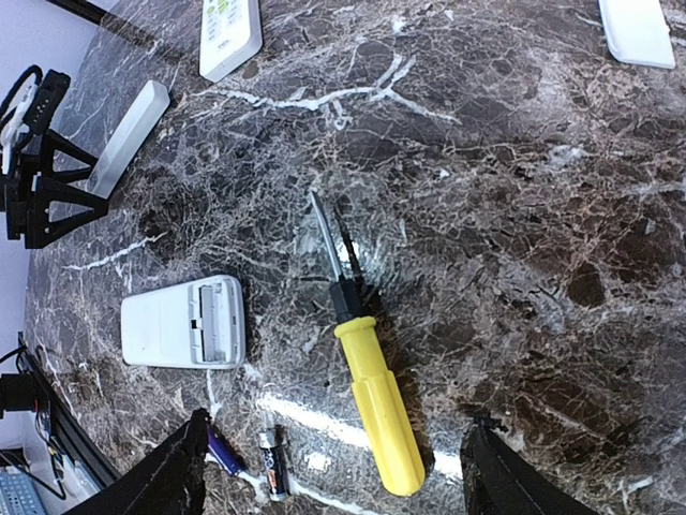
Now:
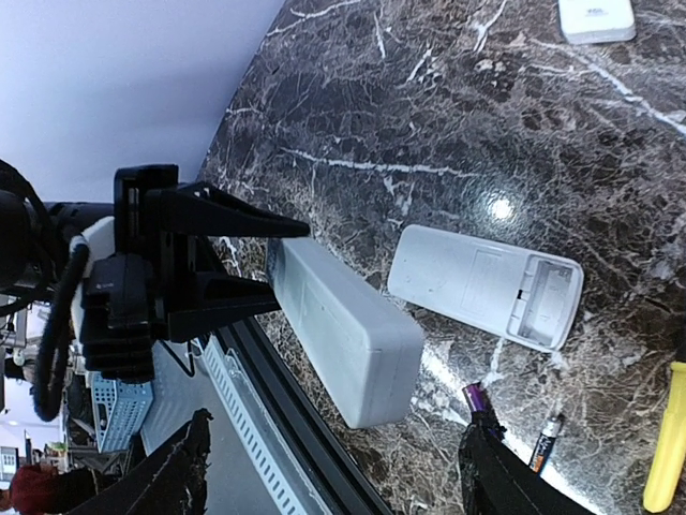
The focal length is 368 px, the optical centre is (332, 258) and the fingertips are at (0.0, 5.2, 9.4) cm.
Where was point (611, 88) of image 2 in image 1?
[243, 104]
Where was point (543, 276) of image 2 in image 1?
[210, 299]
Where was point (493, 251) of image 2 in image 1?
[168, 295]
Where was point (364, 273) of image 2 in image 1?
[120, 353]
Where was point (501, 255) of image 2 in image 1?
[173, 296]
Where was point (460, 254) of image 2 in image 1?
[151, 308]
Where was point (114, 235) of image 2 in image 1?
out of view
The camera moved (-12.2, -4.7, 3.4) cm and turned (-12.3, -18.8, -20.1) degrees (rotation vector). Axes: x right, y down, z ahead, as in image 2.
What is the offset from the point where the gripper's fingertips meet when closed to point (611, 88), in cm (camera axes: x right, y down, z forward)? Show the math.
Match in image 1: (243, 104)
Lens distortion: too large to triangulate
Depth by eye ~ 17.4 cm
Right of the camera ~ 18.2 cm
Down from the camera ~ -11.1 cm
Offset = (right, down, depth) - fingertips = (18.2, -11.1, 17.4) - (0.0, 5.2, 9.4) = (18.2, -16.3, 8.0) cm
Would closing now pinch that exact spot? no
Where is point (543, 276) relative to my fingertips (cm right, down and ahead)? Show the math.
Match in image 1: (210, 299)
Lens distortion: too large to triangulate
Depth by eye ~ 18.7 cm
Right of the camera ~ 12.1 cm
Down from the camera ~ 1.0 cm
Offset = (right, down, depth) - fingertips = (12.1, 1.0, 18.7) - (0.0, 5.2, 9.4) = (12.1, -4.2, 9.3) cm
Would closing now pinch that exact spot? no
